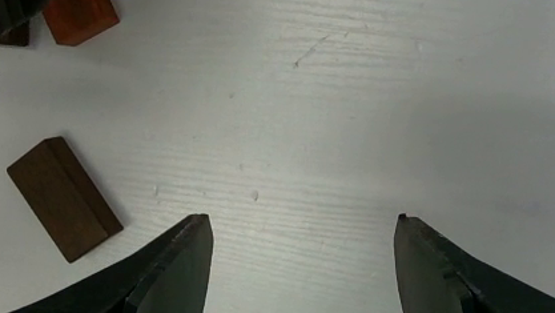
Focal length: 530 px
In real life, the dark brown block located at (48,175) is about 58 millimetres long.
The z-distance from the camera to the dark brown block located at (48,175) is 264 millimetres.
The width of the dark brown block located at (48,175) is 33 millimetres.
